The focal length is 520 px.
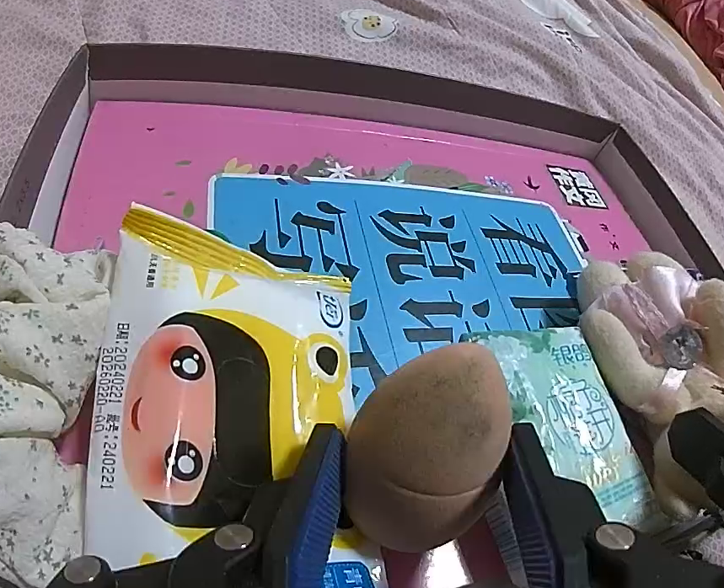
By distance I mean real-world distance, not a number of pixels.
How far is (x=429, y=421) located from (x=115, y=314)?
7.9 centimetres

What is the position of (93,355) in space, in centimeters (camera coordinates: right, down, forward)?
(-6.3, 1.4, 11.0)

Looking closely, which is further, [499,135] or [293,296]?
[499,135]

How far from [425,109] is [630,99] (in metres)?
0.223

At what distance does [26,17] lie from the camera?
210mm

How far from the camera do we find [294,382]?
13.1 cm

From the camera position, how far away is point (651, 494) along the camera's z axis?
0.131 m

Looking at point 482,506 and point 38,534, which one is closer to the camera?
point 38,534

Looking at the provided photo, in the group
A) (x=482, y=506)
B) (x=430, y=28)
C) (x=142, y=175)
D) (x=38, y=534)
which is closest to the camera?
(x=38, y=534)

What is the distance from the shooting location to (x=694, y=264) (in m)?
0.231

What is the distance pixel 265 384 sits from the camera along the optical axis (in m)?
0.125

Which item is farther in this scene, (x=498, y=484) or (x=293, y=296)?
(x=293, y=296)

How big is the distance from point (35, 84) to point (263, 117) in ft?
0.376

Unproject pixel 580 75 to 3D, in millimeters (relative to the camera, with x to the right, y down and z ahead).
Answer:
(152, -158, 323)

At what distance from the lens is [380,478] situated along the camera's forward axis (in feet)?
0.346

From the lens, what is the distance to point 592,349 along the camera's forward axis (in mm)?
163

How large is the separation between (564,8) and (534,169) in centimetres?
27.5

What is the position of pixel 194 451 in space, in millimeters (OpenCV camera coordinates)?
(-37, 34, 105)

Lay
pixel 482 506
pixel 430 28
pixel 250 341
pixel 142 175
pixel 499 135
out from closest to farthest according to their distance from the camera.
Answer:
pixel 482 506, pixel 250 341, pixel 142 175, pixel 499 135, pixel 430 28

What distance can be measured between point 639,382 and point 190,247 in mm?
144

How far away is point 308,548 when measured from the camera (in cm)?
8.1

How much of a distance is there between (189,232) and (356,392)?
69 millimetres

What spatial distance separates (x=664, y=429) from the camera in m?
0.143
